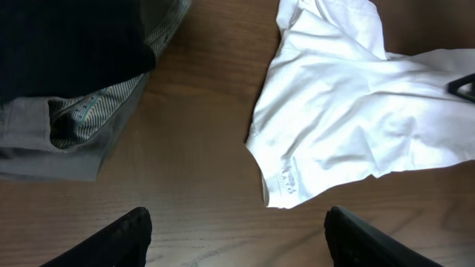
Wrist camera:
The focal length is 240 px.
Aligning the TCP with the white cloth located at 358,116 requires a shift to the right.
Seen from the camera, the white cloth located at 358,116 lies at a depth of 0.374 metres.
